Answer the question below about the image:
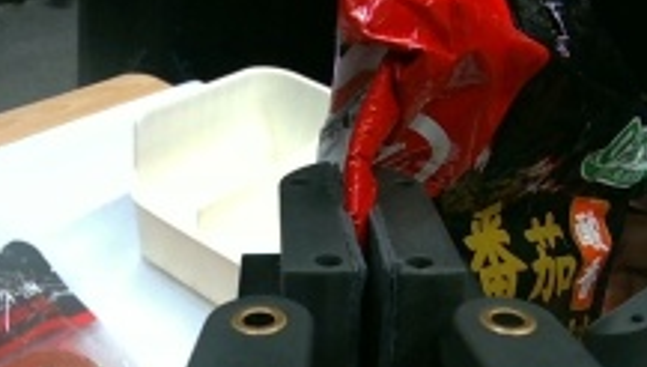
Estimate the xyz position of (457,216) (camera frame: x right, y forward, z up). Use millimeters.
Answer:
(30, 145, -8)

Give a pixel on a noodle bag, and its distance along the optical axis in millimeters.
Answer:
(508, 168), 142 millimeters

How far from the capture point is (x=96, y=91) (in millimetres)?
615

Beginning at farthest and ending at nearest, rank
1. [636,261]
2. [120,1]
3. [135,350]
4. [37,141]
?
[120,1] > [37,141] > [135,350] > [636,261]

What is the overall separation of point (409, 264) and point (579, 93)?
73 millimetres

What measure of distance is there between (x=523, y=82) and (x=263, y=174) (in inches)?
13.73

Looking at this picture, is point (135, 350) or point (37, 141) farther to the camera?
point (37, 141)

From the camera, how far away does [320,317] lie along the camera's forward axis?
0.279ft

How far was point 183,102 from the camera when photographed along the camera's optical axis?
398mm

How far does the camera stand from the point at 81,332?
33.4 centimetres

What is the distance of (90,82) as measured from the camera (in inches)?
59.65

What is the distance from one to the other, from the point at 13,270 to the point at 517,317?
335 millimetres

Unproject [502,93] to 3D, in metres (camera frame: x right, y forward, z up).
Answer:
(0.033, 0.123, 0.016)

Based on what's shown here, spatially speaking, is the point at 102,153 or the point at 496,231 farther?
the point at 102,153

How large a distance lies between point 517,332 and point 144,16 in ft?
4.994

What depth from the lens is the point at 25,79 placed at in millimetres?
2027

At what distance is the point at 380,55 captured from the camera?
0.345 feet

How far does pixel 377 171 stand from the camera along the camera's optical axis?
0.115 m
